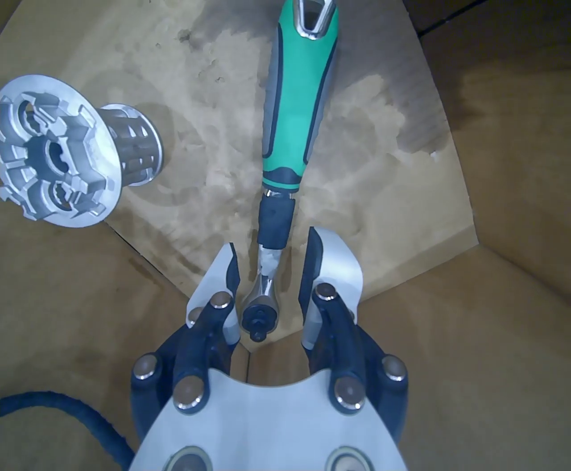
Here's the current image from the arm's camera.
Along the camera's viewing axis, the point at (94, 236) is 14 centimeters out.
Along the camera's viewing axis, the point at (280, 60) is 9 centimeters out.
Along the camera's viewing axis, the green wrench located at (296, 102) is 10 centimeters out.
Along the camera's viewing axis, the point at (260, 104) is 12 centimeters out.
